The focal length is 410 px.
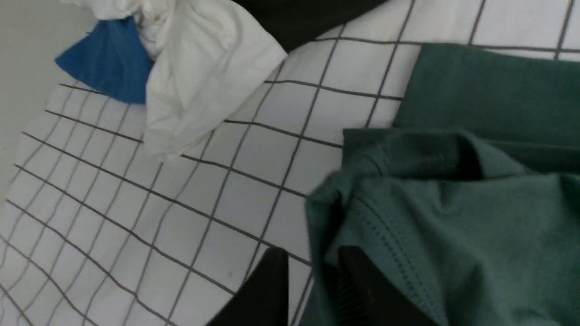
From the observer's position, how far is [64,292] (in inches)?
15.69

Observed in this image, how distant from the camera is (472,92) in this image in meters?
0.231

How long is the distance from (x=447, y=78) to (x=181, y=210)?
0.226 metres

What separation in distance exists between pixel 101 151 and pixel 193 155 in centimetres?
15.7

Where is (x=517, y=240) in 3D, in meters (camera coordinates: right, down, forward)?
(0.114, 0.036, 0.215)

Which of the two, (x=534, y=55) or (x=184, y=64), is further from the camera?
(x=184, y=64)

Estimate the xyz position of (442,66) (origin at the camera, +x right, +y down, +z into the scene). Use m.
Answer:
(0.086, -0.063, 0.248)

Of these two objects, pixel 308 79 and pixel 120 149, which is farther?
pixel 120 149

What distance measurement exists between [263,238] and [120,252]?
0.164m

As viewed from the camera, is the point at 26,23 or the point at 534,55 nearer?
the point at 534,55

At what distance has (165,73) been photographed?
0.377 metres

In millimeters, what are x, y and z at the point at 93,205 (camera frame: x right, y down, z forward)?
(-210, 36, 424)

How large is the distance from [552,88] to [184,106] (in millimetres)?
274

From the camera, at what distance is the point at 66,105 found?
0.538 metres

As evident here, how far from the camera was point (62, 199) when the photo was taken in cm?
46.3

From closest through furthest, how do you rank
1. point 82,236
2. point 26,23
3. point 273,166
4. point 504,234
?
point 504,234 < point 273,166 < point 82,236 < point 26,23

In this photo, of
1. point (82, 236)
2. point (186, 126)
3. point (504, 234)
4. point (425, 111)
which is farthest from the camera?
point (82, 236)

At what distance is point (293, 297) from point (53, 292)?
28.9 centimetres

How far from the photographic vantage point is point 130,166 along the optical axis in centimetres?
41.0

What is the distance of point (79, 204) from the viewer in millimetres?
439

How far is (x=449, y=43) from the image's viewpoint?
0.841 feet

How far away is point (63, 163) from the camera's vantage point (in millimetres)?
491

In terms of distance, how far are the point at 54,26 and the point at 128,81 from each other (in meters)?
0.262
